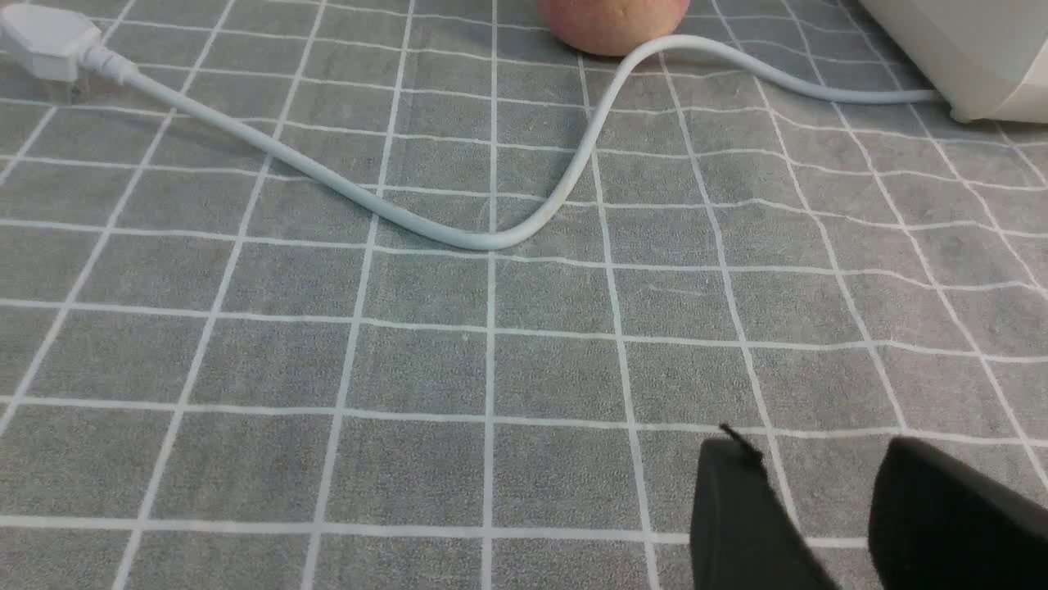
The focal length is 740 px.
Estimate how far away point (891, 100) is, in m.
0.419
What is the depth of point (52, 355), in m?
0.214
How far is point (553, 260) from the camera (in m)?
0.281
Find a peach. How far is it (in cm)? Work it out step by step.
Pixel: (602, 25)
Endpoints: (550, 28), (675, 28)
Size in pixels = 675 − 550 = 125 px
Physical size ≈ 6.6 cm
Distance = focal length × physical size ÷ size in pixels = 740 × 6.6 ÷ 125 = 39.1 cm
